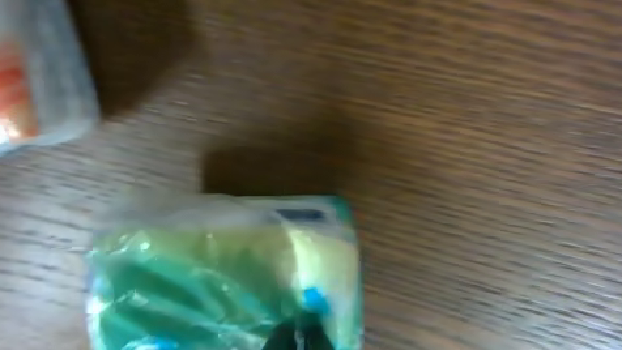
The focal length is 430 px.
Query: Tell me the distance between point (245, 263) and point (145, 332). Measure in cm. Roughly is fine. Number only.
Result: 3
Query: Tell me the distance between point (191, 136) and point (246, 75). Measure in cm. Roughly is fine. Number only.
Result: 2
Query: Tell me the distance between point (339, 102) and point (515, 341). Measure in cm. Roughly is fine. Number only.
Result: 7
Query: How much farther into the scene does point (47, 248) lie than point (145, 332) (cm)? Roughly is fine. Number only.
Result: 3
Query: Where along the depth axis is point (245, 263), counting from the camera (cm)? Roughly is fine. Number only.
Result: 8
Query: Give me the depth of point (246, 75). Measure in cm. Roughly is fine. Number only.
Result: 10
